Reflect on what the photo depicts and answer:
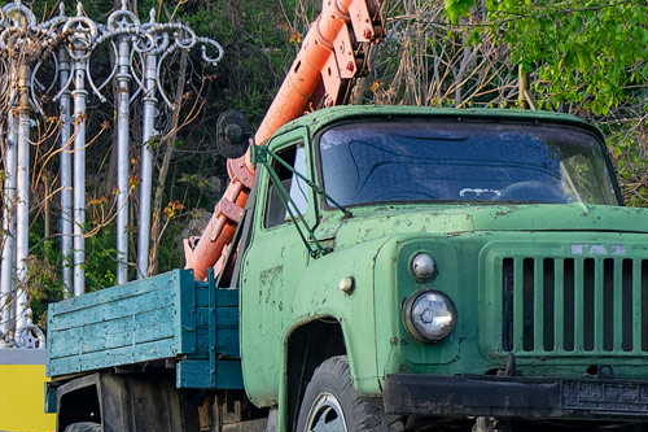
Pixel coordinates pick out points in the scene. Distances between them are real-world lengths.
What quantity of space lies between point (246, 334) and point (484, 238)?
7.44 feet

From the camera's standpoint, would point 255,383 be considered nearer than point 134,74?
Yes

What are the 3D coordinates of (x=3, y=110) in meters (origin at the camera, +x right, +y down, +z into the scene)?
(-4.14, -1.36, 22.95)

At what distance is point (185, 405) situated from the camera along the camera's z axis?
10.9m

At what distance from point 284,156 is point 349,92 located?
1379 mm

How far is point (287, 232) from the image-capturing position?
9464mm

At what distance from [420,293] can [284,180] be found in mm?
2356

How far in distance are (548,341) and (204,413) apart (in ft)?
11.5

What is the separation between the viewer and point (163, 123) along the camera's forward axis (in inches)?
1170

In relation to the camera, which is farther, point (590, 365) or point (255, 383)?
point (255, 383)

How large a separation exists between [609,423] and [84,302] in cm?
465

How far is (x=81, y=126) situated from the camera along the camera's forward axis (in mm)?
22744

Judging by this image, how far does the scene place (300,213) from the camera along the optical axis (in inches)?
364

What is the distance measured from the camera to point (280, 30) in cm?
3016

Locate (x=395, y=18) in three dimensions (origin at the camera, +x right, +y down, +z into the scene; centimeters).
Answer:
(83, -226, 2009)

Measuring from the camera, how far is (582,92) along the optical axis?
1225cm

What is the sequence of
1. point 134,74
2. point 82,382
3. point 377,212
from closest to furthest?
point 377,212
point 82,382
point 134,74

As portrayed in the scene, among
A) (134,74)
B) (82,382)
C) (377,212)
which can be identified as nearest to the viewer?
(377,212)

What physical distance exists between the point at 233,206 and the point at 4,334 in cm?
1021

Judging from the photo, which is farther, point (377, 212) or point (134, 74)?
point (134, 74)

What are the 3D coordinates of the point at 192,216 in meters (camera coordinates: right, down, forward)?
(-2.05, 0.00, 27.63)

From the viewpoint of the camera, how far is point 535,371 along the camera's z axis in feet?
25.5

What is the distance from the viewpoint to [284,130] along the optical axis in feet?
32.0
